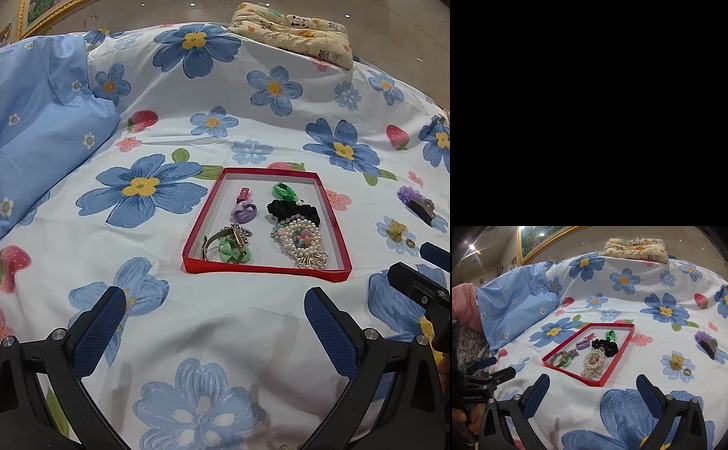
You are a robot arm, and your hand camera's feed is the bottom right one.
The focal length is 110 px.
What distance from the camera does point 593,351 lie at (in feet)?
0.948

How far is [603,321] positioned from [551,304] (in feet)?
1.514

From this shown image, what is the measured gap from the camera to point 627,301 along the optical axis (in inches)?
22.33

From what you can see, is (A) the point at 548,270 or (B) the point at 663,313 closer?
(B) the point at 663,313

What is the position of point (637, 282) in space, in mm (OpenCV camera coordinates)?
(266, -361, 502)

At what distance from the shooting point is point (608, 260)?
49.6 cm

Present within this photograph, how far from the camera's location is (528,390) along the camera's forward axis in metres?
0.073

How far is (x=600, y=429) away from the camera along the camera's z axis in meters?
0.123

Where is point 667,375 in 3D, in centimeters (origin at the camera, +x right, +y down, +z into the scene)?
(17.5, 7.4, 19.3)

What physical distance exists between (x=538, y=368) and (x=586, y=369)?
124 mm

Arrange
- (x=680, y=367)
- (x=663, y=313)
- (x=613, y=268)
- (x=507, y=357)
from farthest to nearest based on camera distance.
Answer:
(x=613, y=268)
(x=663, y=313)
(x=507, y=357)
(x=680, y=367)

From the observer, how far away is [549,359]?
327mm

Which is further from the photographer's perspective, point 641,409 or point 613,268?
point 613,268

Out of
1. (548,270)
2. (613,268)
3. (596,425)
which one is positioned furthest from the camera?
(548,270)

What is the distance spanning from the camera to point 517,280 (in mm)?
621

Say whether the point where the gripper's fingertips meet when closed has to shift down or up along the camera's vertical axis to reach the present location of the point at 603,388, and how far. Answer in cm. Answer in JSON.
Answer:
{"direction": "down", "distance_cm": 4.3}

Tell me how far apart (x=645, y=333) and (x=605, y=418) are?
32.2 cm

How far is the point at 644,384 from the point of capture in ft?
0.290

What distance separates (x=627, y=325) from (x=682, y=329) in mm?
248

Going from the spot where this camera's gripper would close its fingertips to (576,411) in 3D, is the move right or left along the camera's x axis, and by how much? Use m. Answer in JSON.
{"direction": "left", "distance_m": 0.027}

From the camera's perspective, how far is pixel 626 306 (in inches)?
21.75

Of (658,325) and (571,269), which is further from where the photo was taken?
(571,269)

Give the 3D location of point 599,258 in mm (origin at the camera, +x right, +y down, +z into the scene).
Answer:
(47, -539, 511)

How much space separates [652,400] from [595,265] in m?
0.723

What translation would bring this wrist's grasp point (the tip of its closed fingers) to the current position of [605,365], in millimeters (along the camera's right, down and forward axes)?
(33, 18, 137)

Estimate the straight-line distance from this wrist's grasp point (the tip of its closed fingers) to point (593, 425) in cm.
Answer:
9.0

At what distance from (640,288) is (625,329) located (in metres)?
0.315
